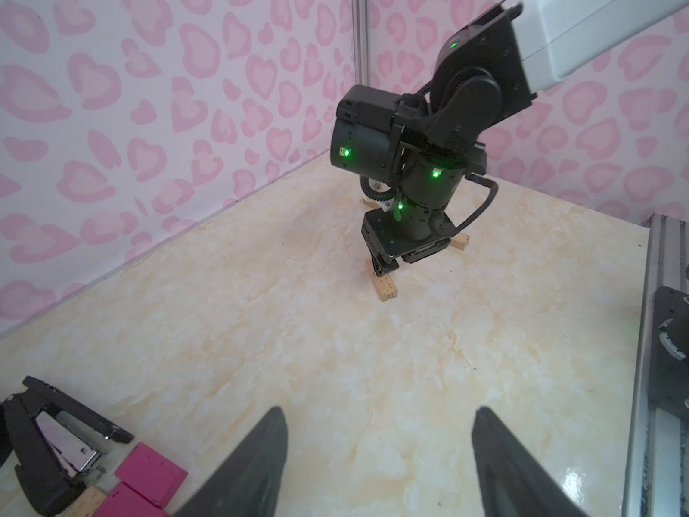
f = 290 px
need to line up on the black stapler at (51, 447), how much each way
Report lengths in cm. Round it. 33 centimetres left, 20 centimetres down
Approach-axis distance from fingertips to the black stapler at (51, 447), please. Report lengths in cm. Round it. ~11 centimetres
